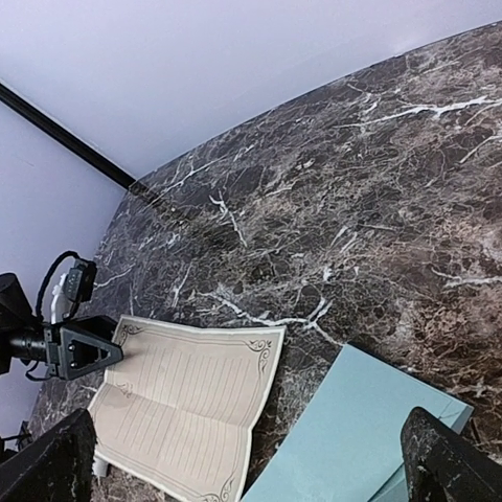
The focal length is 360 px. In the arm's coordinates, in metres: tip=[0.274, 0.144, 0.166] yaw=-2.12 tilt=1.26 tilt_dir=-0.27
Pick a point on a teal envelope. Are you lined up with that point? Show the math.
Teal envelope: pixel (339, 454)
Where the gripper would land if lowered straight down: (412, 459)
Error right in the image ≈ -0.052 m
Error up in the image ≈ 0.014 m
Image right, in the arm's axes = (cos(yaw), sin(yaw)) = (cos(-2.12), sin(-2.12)) = (-0.522, -0.853)
Image up, in the arm's axes = (-sin(yaw), cos(yaw)) = (0.853, -0.522)
Move = error right × image right + error up × image up = -0.052 × (-0.522, -0.853) + 0.014 × (0.853, -0.522) = (0.039, 0.037) m
Target = tip + move = (0.274, 0.144) + (0.039, 0.037) = (0.313, 0.181) m
Length of the move = √(0.039² + 0.037²) = 0.054 m
Lined up (within 0.02 m)? 0.054 ≥ 0.02, so no
